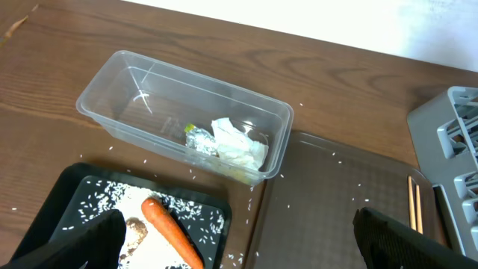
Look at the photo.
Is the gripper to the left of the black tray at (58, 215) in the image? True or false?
False
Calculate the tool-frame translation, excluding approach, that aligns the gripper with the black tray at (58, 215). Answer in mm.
Left: 282 millimetres and down: 204 millimetres
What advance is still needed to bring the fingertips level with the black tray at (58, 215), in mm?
207 millimetres
